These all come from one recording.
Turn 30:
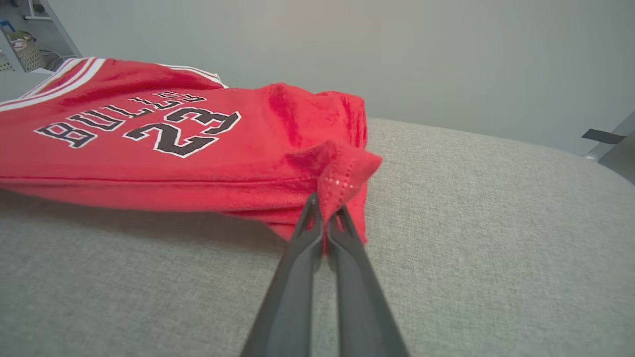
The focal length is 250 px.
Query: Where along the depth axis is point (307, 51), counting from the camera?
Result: 437 millimetres
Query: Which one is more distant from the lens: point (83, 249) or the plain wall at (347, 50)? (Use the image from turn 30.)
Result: The plain wall at (347, 50)
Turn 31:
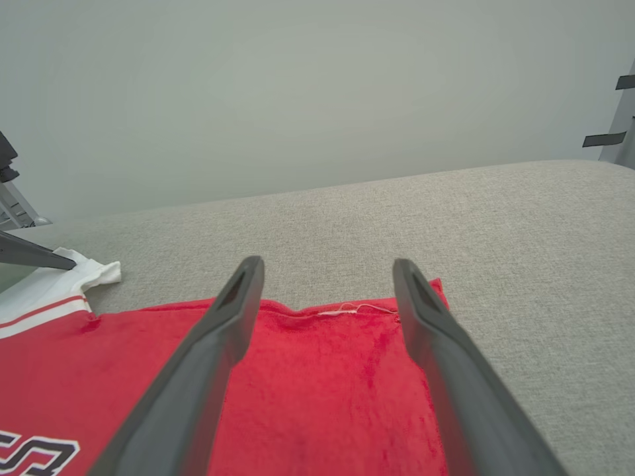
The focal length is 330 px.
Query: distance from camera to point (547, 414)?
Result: 162 millimetres
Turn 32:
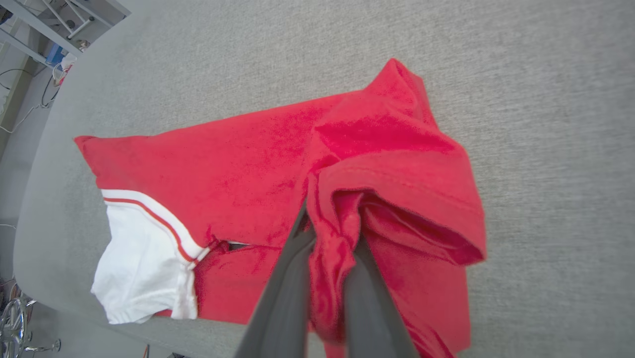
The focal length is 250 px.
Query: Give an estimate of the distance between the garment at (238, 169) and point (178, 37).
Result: 211 millimetres
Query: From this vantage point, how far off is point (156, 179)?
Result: 204 millimetres
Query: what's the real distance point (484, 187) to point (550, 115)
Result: 47 millimetres
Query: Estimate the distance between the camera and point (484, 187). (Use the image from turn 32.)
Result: 123 millimetres
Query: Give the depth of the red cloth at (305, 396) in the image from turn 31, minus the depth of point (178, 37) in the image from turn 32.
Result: -91 millimetres
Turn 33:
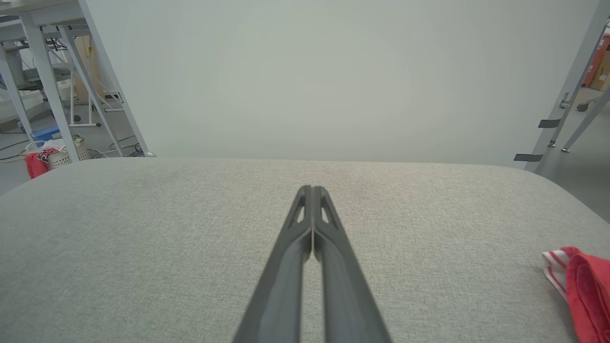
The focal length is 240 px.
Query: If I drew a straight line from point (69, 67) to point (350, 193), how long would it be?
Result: 2732 millimetres
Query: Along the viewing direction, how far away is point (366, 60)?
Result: 539 millimetres
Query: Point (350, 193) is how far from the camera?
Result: 353 millimetres
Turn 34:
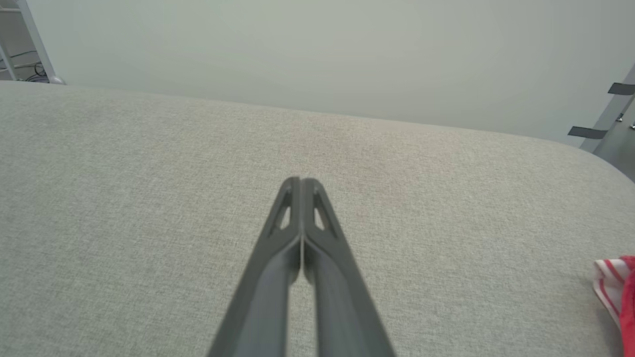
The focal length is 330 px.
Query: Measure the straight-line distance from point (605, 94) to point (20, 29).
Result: 2647 millimetres
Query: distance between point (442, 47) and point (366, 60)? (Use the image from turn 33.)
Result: 160 millimetres
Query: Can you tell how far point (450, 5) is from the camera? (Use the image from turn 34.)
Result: 525 millimetres
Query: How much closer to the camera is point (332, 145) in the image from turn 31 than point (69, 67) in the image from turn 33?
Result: 1311 millimetres
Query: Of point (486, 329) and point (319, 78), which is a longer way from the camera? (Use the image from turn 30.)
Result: Point (319, 78)
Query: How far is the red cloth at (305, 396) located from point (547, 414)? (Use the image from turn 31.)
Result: 127 millimetres
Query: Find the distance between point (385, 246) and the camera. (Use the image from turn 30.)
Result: 168 millimetres
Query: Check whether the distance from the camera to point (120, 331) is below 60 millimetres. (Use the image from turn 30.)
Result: No
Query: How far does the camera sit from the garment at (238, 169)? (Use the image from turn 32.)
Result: 181 millimetres
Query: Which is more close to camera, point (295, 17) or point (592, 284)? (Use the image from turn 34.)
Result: Point (592, 284)
